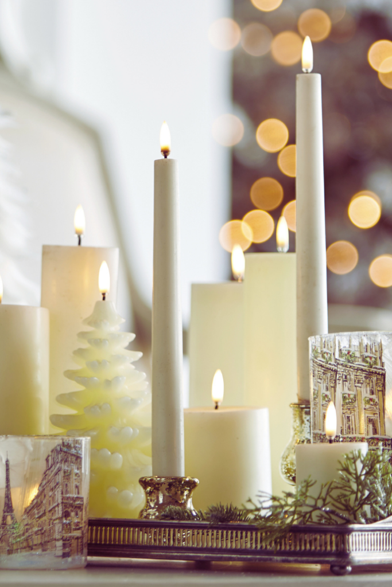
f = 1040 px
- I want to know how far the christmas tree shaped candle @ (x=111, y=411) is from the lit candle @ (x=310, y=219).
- 8.5 inches
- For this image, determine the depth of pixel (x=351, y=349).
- 28.2 inches
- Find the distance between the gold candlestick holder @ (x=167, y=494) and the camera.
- 28.0 inches
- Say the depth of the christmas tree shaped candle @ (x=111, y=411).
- 30.4 inches
